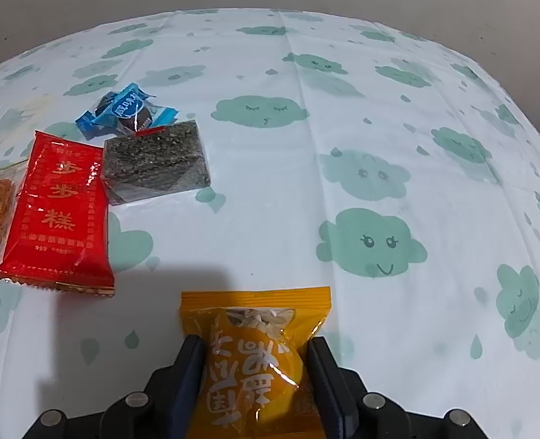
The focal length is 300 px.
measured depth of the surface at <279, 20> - 15 inches.
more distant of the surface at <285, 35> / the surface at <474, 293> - The surface at <285, 35>.
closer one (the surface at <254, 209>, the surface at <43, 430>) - The surface at <43, 430>.
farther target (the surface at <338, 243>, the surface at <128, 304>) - The surface at <338, 243>.
